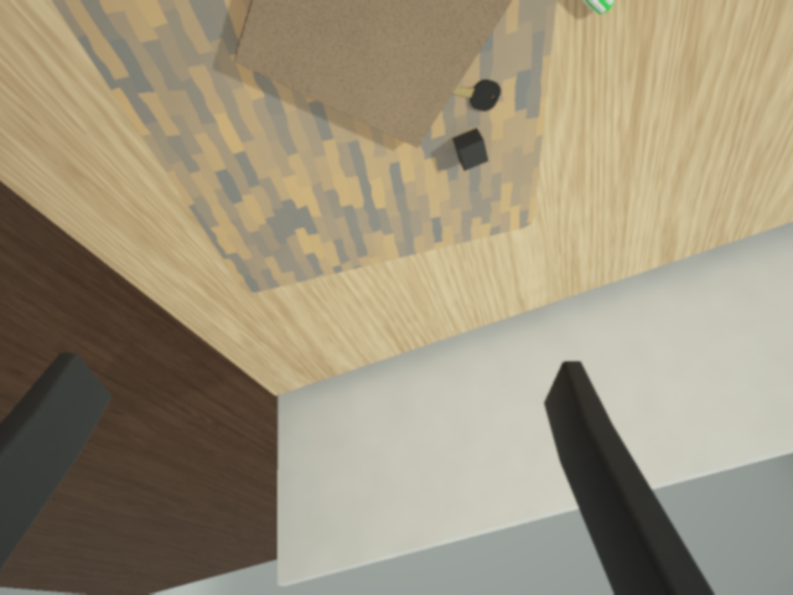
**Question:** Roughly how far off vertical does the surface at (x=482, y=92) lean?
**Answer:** approx. 89 degrees

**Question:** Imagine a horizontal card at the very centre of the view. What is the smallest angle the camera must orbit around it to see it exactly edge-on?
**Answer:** approx. 40 degrees

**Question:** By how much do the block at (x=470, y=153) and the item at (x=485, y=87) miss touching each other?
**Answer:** approx. 2 centimeters

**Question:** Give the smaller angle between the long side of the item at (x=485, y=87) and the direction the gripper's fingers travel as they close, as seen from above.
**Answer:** approx. 16 degrees

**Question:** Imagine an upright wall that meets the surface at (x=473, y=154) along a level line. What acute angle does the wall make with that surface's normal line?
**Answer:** approx. 1 degree

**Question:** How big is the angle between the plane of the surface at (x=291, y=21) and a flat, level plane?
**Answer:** approx. 0 degrees

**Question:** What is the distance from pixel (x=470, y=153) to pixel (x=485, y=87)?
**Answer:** approx. 6 centimeters

